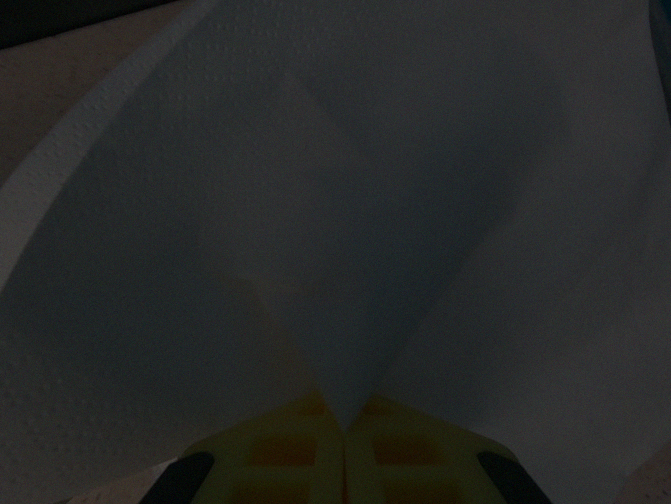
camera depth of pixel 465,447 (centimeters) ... 6.3
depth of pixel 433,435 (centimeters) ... 6.9
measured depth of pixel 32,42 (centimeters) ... 29.7
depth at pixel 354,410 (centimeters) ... 7.4
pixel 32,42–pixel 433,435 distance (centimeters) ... 37.9
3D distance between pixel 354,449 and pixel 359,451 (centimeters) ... 0.1
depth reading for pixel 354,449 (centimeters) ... 6.4
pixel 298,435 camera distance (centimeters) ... 7.0
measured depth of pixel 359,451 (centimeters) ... 6.3
